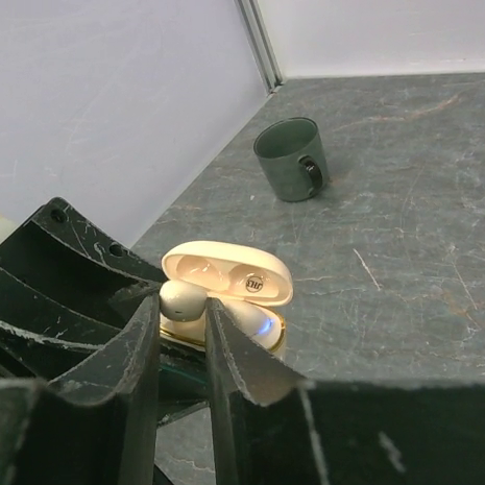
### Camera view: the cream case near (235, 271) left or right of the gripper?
right

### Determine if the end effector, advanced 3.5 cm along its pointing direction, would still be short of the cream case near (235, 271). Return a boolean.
False

